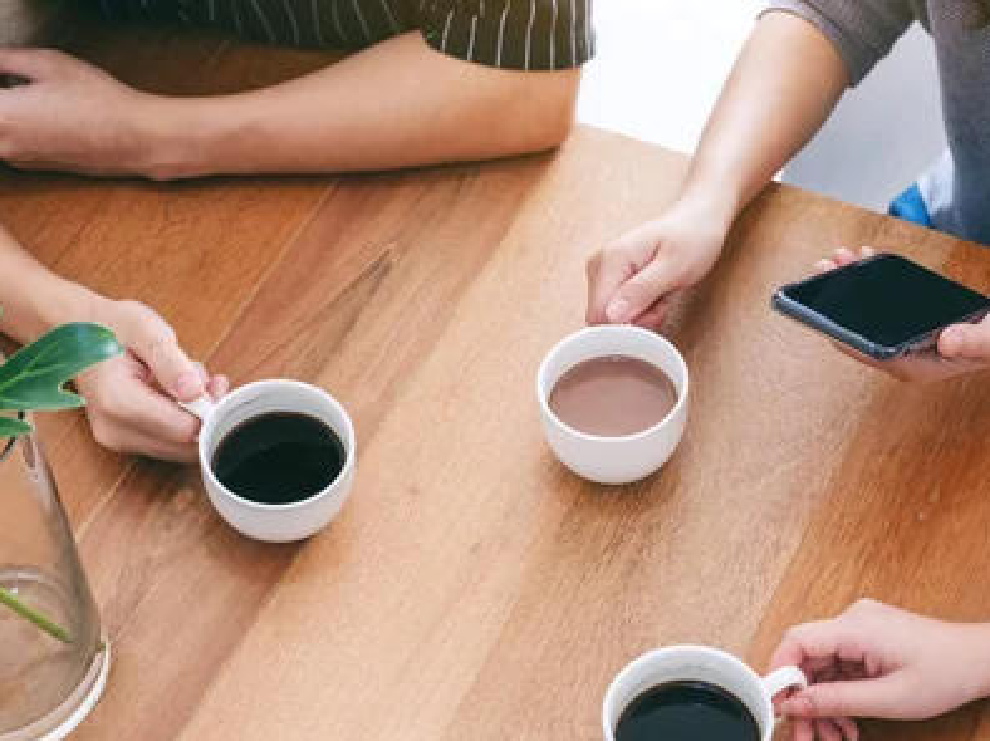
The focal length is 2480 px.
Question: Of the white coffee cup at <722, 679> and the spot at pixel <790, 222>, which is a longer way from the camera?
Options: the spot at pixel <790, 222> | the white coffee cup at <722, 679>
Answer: the spot at pixel <790, 222>

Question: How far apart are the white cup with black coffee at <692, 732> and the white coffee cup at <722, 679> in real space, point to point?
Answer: 0.03 m

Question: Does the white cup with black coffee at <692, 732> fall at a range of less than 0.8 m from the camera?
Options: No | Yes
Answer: No

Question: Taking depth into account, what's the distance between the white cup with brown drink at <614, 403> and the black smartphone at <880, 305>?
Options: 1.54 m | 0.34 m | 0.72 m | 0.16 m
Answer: 0.16 m

